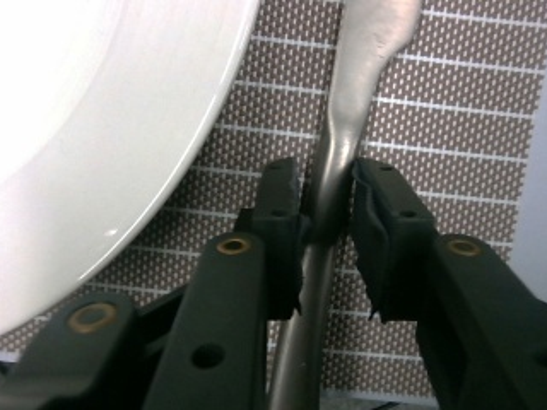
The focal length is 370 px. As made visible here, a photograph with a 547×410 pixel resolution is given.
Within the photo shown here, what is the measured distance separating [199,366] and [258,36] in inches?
3.50

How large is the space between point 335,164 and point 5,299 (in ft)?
0.281

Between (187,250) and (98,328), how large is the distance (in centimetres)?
6.0

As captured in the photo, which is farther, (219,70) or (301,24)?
(301,24)

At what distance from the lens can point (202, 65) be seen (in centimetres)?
8.2

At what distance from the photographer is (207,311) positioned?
59 millimetres

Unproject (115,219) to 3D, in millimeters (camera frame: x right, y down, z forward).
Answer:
(-35, 3, 85)

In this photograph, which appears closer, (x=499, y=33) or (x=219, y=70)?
(x=219, y=70)

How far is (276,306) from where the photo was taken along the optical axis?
0.084 metres

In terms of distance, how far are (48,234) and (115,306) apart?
40 millimetres

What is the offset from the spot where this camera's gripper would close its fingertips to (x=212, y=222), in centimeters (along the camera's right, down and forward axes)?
(-3.7, -0.1, 0.5)

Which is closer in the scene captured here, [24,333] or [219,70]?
[219,70]

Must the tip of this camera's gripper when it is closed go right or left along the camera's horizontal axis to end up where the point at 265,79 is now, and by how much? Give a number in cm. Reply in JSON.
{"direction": "left", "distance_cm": 2.1}

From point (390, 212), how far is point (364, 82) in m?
0.046

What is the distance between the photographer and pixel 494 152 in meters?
0.106

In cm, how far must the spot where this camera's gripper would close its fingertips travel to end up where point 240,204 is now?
3.0

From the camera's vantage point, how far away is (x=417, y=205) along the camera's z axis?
0.079 meters

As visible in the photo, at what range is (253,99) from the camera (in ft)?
0.357

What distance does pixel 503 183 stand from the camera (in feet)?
0.349

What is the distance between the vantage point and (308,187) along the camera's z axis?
0.340 feet

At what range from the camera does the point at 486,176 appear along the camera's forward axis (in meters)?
0.107

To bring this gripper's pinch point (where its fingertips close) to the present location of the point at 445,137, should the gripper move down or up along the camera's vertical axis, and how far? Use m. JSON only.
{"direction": "up", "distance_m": 0.026}

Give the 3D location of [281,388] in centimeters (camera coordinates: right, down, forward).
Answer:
(0.2, 5.2, 10.4)

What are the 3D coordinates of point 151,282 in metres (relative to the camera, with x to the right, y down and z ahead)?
(-0.038, 0.025, 0.120)

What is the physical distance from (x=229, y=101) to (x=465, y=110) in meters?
0.069
